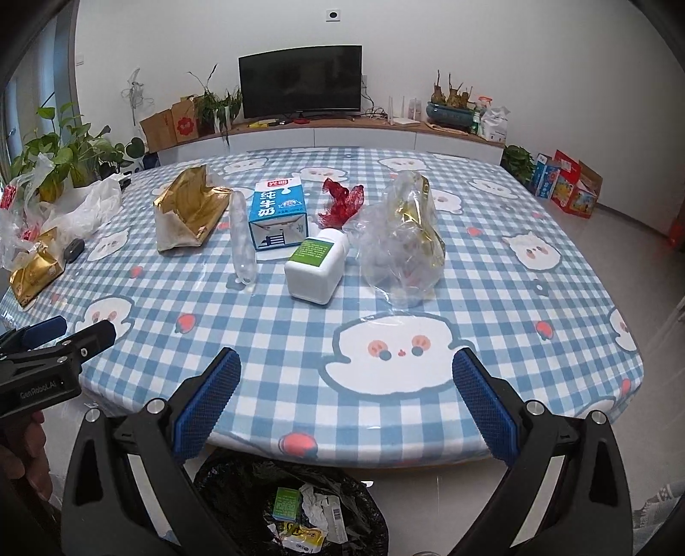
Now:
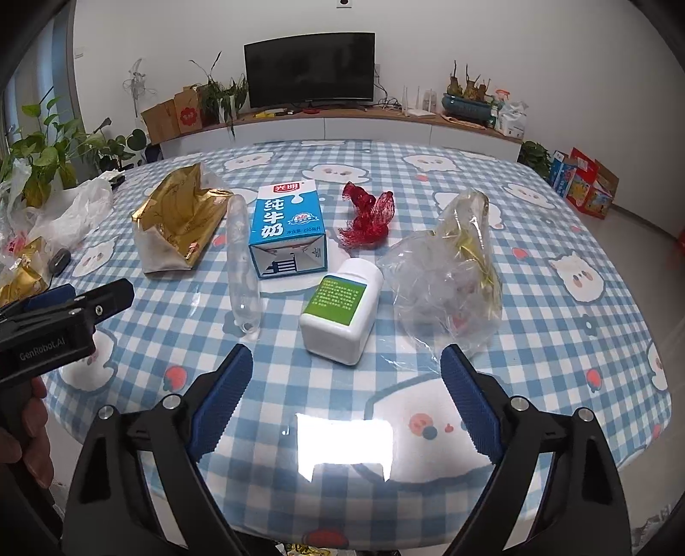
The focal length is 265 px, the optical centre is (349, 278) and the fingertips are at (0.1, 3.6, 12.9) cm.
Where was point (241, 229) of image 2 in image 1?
[242, 215]
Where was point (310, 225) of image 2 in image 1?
[295, 207]
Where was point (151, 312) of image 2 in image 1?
[165, 279]
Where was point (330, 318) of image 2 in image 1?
[305, 262]
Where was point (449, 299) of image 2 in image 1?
[398, 254]
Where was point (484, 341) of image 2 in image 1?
[432, 291]
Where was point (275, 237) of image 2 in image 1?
[268, 215]
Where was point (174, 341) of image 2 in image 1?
[185, 297]
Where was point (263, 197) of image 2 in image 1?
[259, 190]
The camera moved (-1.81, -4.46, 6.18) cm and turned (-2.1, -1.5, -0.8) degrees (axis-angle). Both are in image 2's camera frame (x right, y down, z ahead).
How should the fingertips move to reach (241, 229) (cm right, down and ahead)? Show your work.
Match in image 1: (242, 215)
Lens distortion: too large to triangulate
Estimated depth ≈ 25.6 cm
Right of the camera ≈ -11.2 cm
Down from the camera ≈ -5.1 cm
Offset = (right, down, depth) - fingertips = (-11.2, -5.1, 25.6) - (0.1, 3.6, 12.9) = (-11.3, -8.7, 12.7) cm
Between the fingers? no
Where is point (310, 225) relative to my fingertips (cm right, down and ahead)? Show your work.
Match in image 1: (295, 207)
Lens distortion: too large to triangulate
Estimated depth ≈ 21.4 cm
Right of the camera = (x - centre x) × depth / focal length = (310 - 349) × 21.4 / 265 = -3.1 cm
Down from the camera = (y - centre y) × depth / focal length = (225 - 278) × 21.4 / 265 = -4.3 cm
Offset = (right, down, depth) - fingertips = (-3.1, -4.3, 21.4) - (0.1, 3.6, 12.9) = (-3.2, -7.9, 8.5) cm
Between the fingers? no
